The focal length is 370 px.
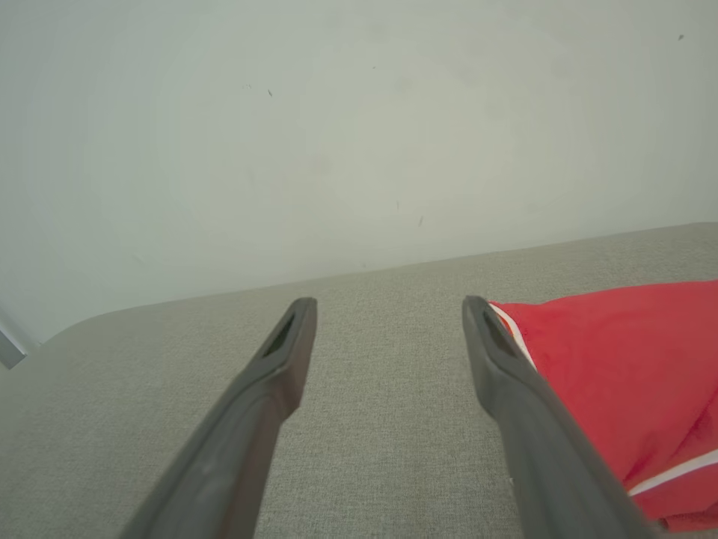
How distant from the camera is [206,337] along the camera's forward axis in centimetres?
44.6

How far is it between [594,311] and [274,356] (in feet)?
0.775

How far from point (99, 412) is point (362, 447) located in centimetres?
28.3

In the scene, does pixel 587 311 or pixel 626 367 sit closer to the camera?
pixel 626 367

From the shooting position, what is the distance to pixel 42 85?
61.6 centimetres

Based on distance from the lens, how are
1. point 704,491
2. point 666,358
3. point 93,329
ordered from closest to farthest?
point 704,491 → point 666,358 → point 93,329

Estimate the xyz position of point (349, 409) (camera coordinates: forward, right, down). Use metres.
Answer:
(0.290, -0.007, 0.109)

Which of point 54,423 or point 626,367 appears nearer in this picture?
point 626,367

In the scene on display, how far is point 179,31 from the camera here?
21.03 inches

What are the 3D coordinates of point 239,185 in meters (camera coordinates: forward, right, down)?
(0.638, -0.198, -0.141)

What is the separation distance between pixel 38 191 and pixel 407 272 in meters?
0.727

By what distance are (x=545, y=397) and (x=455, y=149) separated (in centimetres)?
52.1

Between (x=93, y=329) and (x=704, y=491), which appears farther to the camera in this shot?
(x=93, y=329)

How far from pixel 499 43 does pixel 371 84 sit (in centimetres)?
17.9

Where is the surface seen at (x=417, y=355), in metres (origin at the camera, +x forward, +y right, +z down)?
(0.318, 0.051, 0.075)

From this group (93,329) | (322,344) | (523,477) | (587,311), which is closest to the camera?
(523,477)

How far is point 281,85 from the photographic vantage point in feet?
1.783

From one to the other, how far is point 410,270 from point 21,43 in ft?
2.264

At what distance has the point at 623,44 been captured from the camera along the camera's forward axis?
427 millimetres

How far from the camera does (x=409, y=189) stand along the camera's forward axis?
58.2 cm

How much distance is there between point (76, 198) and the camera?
2.362 feet

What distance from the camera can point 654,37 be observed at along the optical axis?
41.5 centimetres

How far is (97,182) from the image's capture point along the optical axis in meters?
0.693
